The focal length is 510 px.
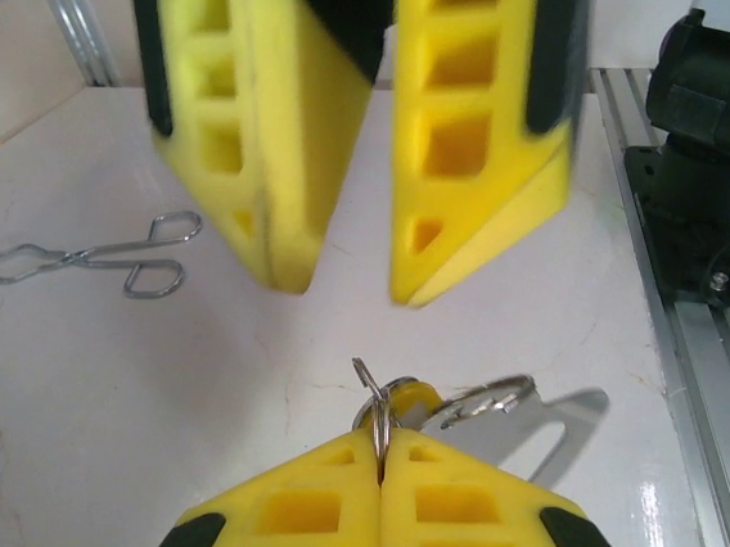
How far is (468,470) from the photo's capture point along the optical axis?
7.5 cm

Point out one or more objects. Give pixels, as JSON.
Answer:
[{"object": "thin metal ring", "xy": [377, 406]}, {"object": "flat grey keyring", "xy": [487, 399]}]

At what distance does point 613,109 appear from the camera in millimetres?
552

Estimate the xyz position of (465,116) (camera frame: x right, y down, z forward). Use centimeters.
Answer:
(1.5, -2.3, 7.4)

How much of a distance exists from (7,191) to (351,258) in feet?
1.31

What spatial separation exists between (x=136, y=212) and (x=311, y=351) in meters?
0.26

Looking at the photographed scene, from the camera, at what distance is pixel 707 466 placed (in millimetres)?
262

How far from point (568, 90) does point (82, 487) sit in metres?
0.32

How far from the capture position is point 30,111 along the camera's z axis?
700 mm

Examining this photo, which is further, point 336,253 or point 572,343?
point 336,253

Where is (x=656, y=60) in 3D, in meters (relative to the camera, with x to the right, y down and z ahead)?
(0.364, -0.266, 0.618)

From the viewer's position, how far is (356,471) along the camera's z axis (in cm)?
7.5

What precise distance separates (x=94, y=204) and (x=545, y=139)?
525 millimetres

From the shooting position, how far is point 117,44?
766 millimetres

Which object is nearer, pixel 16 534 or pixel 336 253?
pixel 16 534

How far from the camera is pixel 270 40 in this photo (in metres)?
0.09

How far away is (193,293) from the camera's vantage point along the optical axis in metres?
0.40

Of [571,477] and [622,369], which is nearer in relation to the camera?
[571,477]
